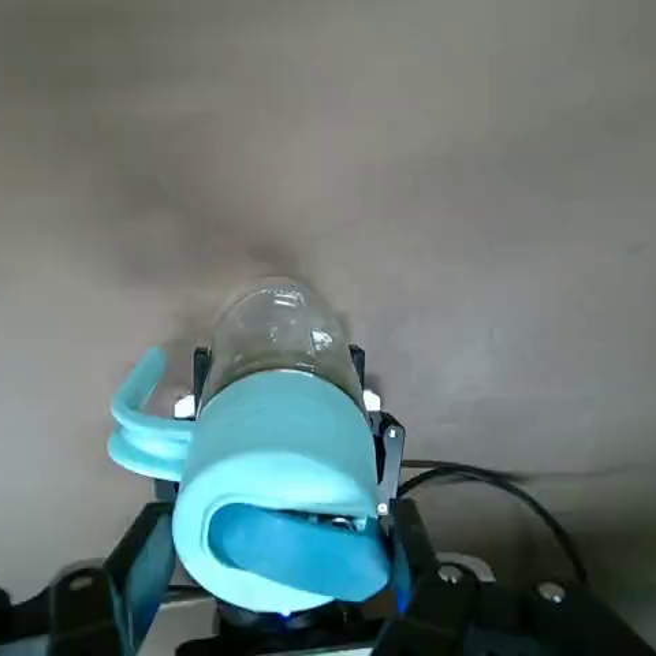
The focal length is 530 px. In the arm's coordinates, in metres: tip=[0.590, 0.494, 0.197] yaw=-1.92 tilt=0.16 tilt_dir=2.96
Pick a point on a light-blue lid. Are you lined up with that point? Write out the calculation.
Light-blue lid: at (275, 466)
Going straight down, the gripper lands at: (283, 515)
Gap right in the picture ≈ 0.000 m
Gap up in the picture ≈ 0.024 m
Picture right, in the arm's axes = (cos(yaw), sin(yaw)) = (cos(-1.92), sin(-1.92)) = (-0.342, -0.940)
Picture up, in the arm's axes = (-sin(yaw), cos(yaw)) = (0.940, -0.342)
Move = gap right * picture right + gap up * picture up = 0.000 * (-0.342, -0.940) + 0.024 * (0.940, -0.342) = (0.023, -0.008) m
Goal = tip + move = (0.590, 0.494) + (0.023, -0.008) = (0.613, 0.486) m
Length of the move = sqrt(0.023^2 + (-0.008)^2) = 0.024 m
Lined up (within 0.02 m)? 0.024 >= 0.02, so no
